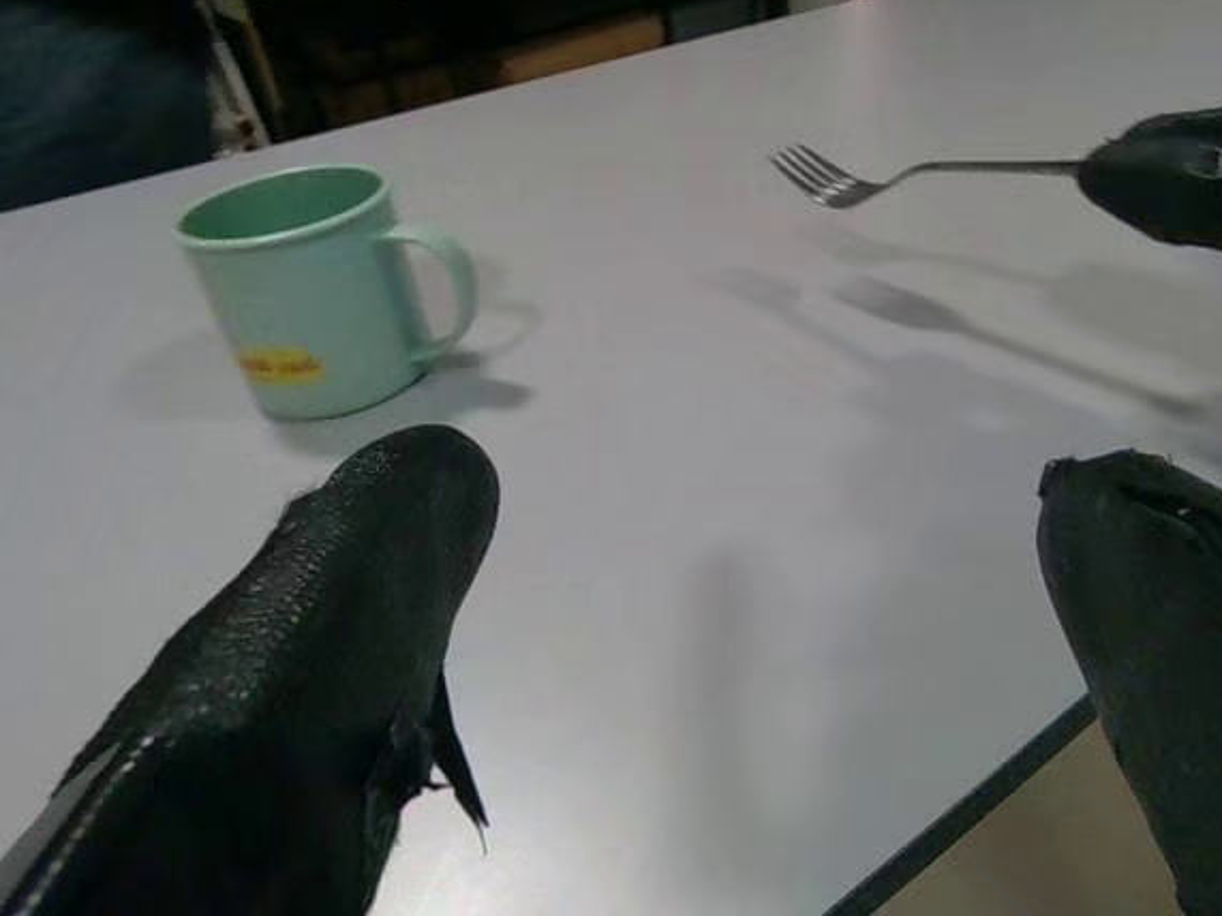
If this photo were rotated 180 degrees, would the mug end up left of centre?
No
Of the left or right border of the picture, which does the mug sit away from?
Right
